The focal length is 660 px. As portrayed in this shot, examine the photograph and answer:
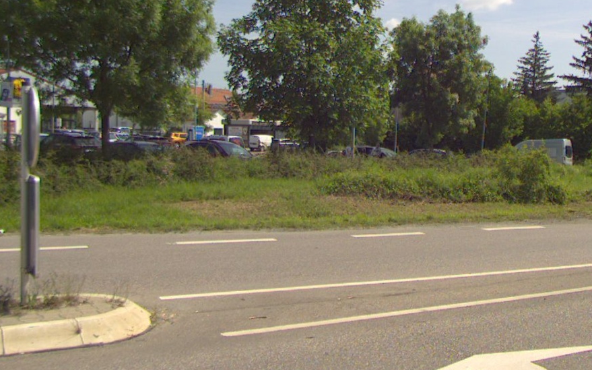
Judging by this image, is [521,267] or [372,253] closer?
[521,267]

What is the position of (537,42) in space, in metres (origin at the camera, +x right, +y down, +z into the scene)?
(28.59, -16.09, 76.02)

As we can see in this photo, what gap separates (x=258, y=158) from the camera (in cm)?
2144

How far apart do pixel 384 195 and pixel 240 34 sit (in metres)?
8.97

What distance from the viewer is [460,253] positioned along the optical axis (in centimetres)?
961

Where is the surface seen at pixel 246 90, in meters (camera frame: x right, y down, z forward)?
(-1.74, -3.27, 23.96)

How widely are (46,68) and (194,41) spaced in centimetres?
370

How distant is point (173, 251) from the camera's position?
31.1 ft

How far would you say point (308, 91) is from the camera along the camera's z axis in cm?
2547

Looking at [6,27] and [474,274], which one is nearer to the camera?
[474,274]

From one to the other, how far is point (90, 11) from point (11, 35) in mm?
2624

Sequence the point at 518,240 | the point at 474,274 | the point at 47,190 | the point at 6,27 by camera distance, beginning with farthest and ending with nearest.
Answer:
the point at 6,27, the point at 47,190, the point at 518,240, the point at 474,274

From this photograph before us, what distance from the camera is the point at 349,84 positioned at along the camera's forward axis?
961 inches

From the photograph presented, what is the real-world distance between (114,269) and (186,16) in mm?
10394

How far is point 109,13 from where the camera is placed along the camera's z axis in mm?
15945

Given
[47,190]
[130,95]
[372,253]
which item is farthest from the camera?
[130,95]

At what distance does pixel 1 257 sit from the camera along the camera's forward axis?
8873mm

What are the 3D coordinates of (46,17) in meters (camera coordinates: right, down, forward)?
(-6.08, -3.97, 16.59)

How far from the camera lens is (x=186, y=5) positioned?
17.1m

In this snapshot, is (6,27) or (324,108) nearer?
(6,27)

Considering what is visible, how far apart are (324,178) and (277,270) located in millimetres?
10381

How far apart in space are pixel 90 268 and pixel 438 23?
89.6 feet

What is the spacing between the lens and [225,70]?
981 inches
